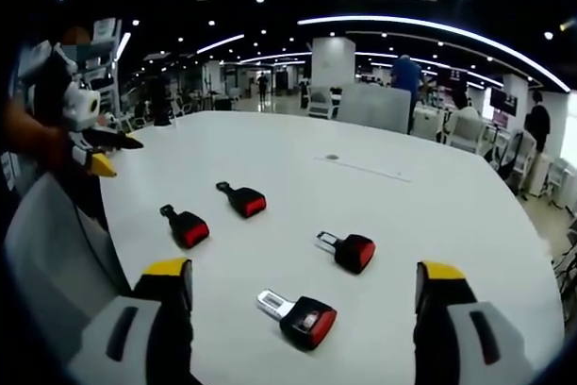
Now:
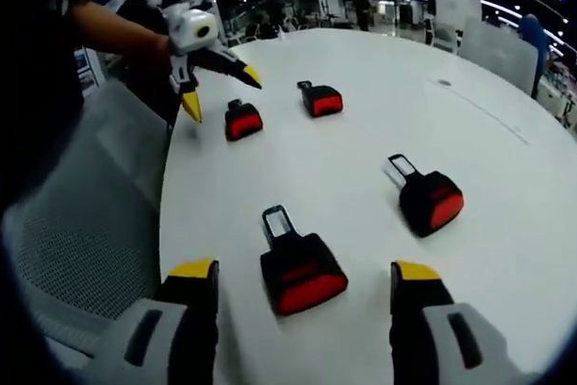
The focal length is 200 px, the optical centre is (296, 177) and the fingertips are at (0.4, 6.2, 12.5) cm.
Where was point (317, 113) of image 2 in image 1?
[248, 215]
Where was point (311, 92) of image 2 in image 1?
[235, 195]
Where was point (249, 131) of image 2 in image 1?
[200, 239]
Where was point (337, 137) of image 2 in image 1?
[270, 230]
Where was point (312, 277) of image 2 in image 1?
[319, 317]
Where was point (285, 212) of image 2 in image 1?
[272, 291]
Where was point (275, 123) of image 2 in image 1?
[216, 227]
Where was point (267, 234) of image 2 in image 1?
[268, 311]
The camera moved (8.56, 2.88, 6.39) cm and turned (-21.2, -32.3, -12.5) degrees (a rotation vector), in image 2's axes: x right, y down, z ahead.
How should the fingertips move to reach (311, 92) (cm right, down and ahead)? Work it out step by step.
In image 1: (235, 195)
Lens distortion: small
With the camera's turn undone = (235, 195) rotated by (21.2, 32.3, 12.5) degrees = (357, 117)
Disparity in x = 357 - 311 = 46 px
Pixels from centre = 357 - 296 = 61 px
Depth = (focal length * move right - pixels from centre * move ahead) / disparity = (200 * 8.56 - 61 * 6.39) / 46 = (1712 - 389.79) / 46 = 1322.21 / 46 = 28.7 cm
Right of the camera ~ 2.3 cm
Down from the camera ~ -13.0 cm
From the fingertips = (right, down, depth) - fingertips = (2.3, -13.0, 28.7) - (0.4, 6.2, 12.5) = (1.9, -19.2, 16.2) cm
If I closed now, would that point be between the fingertips? no
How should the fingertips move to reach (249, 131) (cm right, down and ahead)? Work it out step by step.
In image 1: (200, 239)
Lens distortion: too large to triangulate
Depth by eye ~ 27.2 cm
Right of the camera ~ -6.7 cm
Down from the camera ~ -6.5 cm
From the fingertips = (right, down, depth) - fingertips = (-6.7, -6.5, 27.2) - (0.4, 6.2, 12.5) = (-7.1, -12.7, 14.7) cm
If I closed now, would that point be between the fingertips? no
